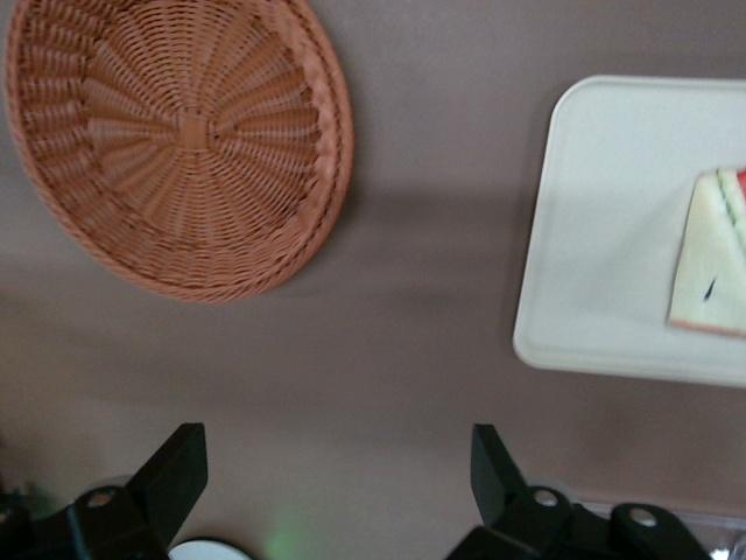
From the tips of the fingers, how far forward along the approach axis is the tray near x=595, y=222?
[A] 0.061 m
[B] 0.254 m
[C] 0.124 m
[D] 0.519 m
[B]
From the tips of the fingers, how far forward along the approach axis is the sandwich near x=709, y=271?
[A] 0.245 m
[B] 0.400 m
[A]
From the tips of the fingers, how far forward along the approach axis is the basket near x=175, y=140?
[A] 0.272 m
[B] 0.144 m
[A]
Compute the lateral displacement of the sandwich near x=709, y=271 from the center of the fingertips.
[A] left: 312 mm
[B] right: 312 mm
[B]
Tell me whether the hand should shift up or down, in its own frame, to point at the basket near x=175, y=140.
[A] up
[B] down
[A]
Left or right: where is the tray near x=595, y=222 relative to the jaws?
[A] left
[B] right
[B]
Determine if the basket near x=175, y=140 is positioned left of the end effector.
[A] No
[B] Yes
[B]
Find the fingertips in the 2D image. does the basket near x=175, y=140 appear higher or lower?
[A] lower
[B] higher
[B]
